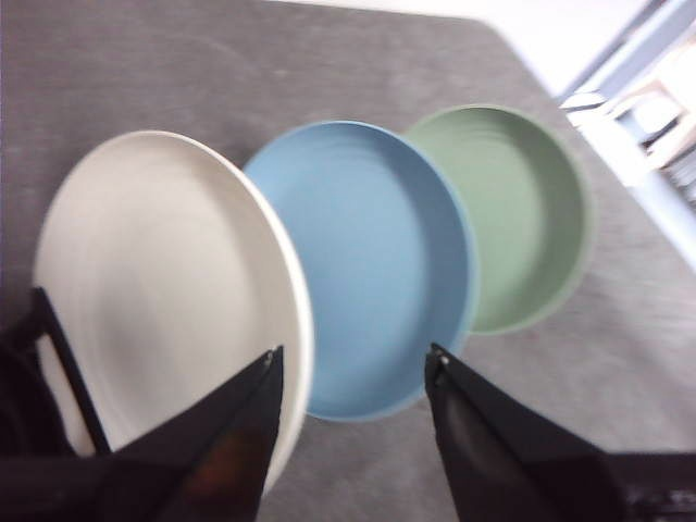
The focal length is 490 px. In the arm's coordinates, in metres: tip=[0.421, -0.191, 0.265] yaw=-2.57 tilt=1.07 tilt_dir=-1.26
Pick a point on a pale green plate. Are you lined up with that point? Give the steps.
Pale green plate: pixel (520, 187)
Where the gripper would land if lowered vertically: below the picture
Offset right in the picture ≈ 0.202 m
Offset up in the picture ≈ 0.249 m
Picture right, in the arm's axes = (cos(yaw), sin(yaw)) = (cos(-2.57), sin(-2.57)) = (-0.841, -0.541)
Picture up, in the arm's axes = (-sin(yaw), cos(yaw)) = (0.541, -0.841)
Move = offset right × picture right + offset up × picture up = 0.202 × (-0.841, -0.541) + 0.249 × (0.541, -0.841) = (-0.035, -0.319) m
Target = tip + move = (0.421, -0.191) + (-0.035, -0.319) = (0.386, -0.510) m
Length of the move = √((-0.035)² + (-0.319)²) = 0.321 m
Lined up (within 0.02 m)? 0.321 ≥ 0.02, so no
